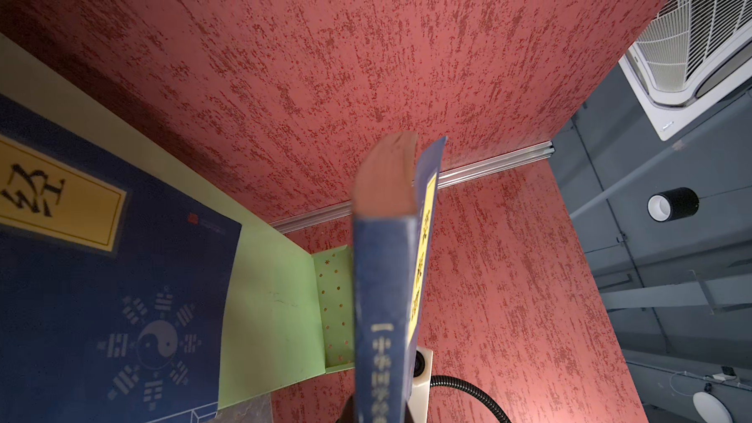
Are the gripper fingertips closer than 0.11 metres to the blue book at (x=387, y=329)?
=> yes
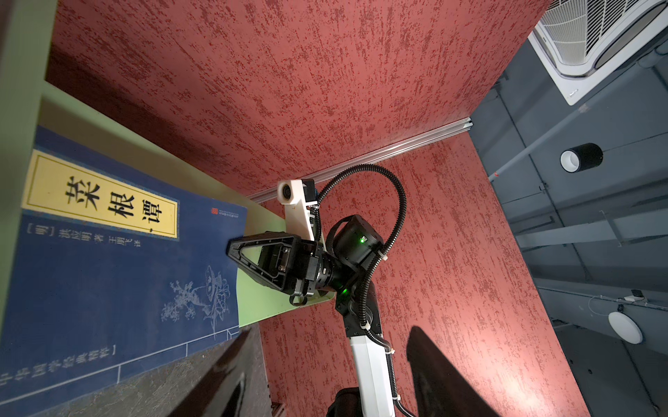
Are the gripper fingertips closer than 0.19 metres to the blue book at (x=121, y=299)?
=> yes
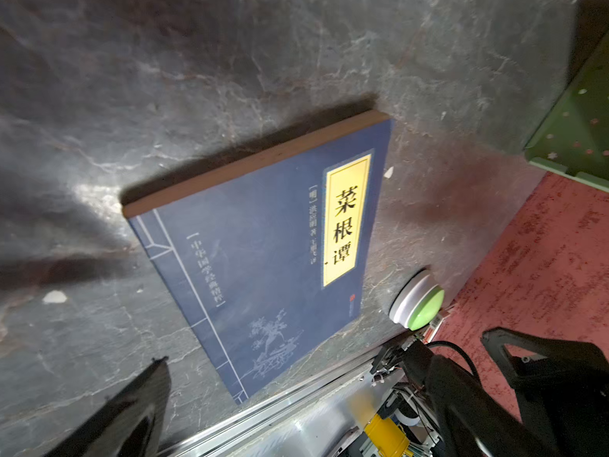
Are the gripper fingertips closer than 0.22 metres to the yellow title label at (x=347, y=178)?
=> yes
